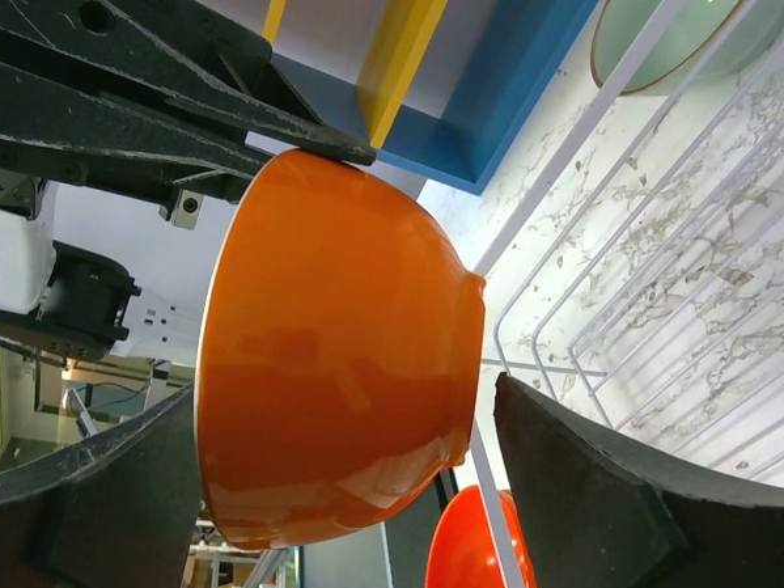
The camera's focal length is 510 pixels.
Query: If you cut the picture in two and binned the half without the part of the green bowl at pixel (698, 22), which half, left or right, did you bin?
[A] left
[B] right
Result: A
Query: Sorting detections by x ascending, would the dish rack at pixel (669, 356) come before or after an object sitting exactly at the image centre?
[A] before
[B] after
Result: B
